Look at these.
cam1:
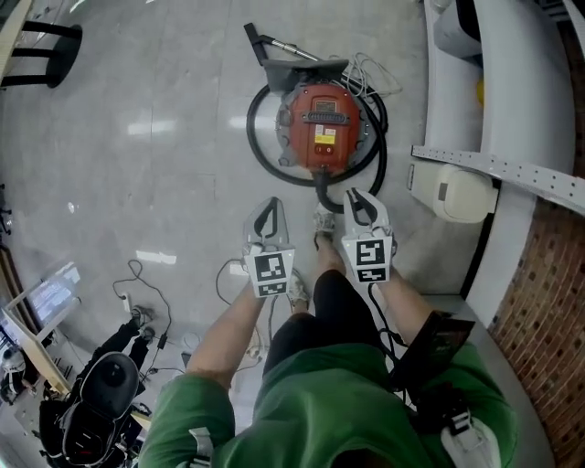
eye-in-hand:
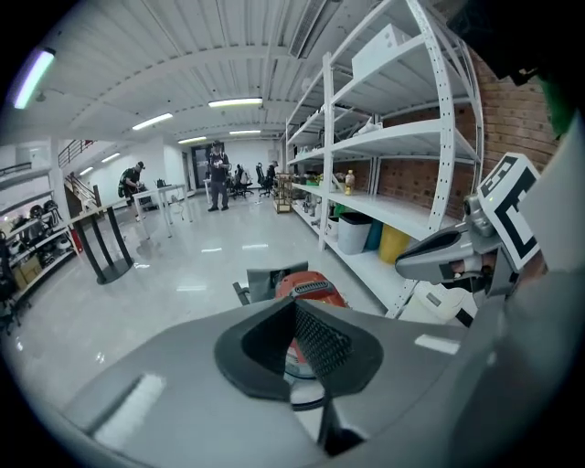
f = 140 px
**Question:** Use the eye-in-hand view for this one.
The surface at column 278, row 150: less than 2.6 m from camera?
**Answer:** no

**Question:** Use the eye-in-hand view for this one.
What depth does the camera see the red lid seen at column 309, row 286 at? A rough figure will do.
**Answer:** ~0.4 m

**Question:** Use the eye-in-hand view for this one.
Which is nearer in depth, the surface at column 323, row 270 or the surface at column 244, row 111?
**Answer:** the surface at column 323, row 270

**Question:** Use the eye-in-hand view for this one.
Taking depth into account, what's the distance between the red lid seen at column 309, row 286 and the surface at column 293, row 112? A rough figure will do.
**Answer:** ~2.7 m

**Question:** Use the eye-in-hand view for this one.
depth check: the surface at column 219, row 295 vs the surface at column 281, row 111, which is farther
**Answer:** the surface at column 281, row 111

